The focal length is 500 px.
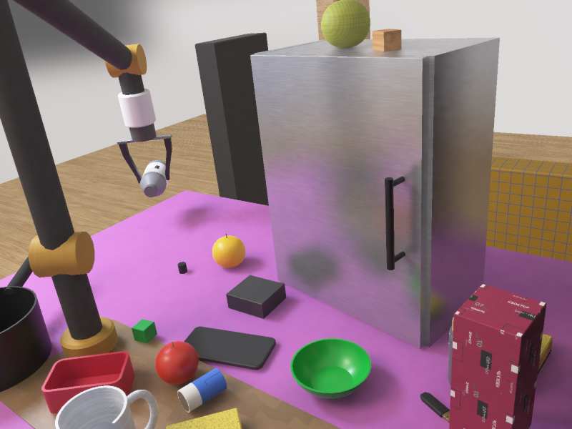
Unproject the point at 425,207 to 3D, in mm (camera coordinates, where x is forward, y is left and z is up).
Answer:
(674, -186, 9)

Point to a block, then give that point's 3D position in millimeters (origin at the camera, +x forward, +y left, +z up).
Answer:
[387, 40], at (675, -136, 233)

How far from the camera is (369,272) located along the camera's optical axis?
785 millimetres

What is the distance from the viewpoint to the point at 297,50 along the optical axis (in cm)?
80.8

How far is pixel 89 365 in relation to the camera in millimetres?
766

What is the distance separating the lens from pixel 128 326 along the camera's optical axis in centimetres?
89.4

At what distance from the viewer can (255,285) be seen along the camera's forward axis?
920 millimetres

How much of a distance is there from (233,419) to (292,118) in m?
0.45

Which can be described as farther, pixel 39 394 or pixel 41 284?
pixel 41 284

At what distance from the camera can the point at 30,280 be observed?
3.585 feet

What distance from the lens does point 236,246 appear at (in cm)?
102.7

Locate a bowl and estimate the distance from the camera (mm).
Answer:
(330,367), 741 mm

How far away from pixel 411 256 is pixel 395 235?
3.7cm

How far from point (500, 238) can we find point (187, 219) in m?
1.06

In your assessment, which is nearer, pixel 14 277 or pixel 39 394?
pixel 39 394

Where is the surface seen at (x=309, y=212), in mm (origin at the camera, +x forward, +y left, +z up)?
(843, -39, 3)

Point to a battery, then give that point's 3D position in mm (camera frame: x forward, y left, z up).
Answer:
(201, 390), at (689, 115, -240)

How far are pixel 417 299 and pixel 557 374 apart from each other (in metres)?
0.21

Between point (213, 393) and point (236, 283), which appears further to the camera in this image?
point (236, 283)

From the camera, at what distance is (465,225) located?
2.468 feet
